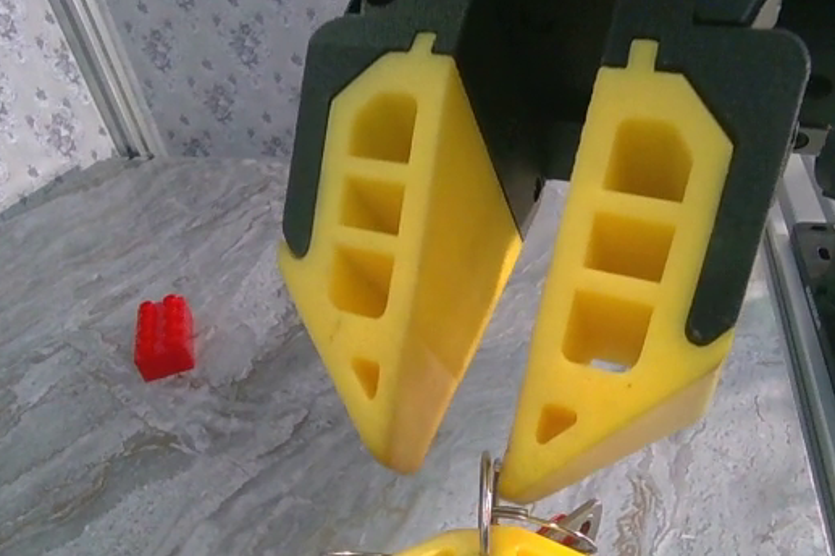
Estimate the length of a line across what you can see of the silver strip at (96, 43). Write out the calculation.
True size ≈ 4.8 cm
Edge pixels: (75, 54), (113, 36)
Size in pixels = √((113 − 75)² + (54 − 36)²) = 42 px
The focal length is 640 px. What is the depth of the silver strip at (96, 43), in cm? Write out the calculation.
Distance = focal length × true size / size in pixels = 640 × 4.8 / 42 = 73.1 cm
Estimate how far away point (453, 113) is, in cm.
9.7
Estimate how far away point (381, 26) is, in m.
0.10
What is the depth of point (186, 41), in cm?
72.2
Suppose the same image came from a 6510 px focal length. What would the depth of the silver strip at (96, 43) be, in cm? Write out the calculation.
Distance = focal length × true size / size in pixels = 6510 × 4.8 / 42 = 744.0 cm
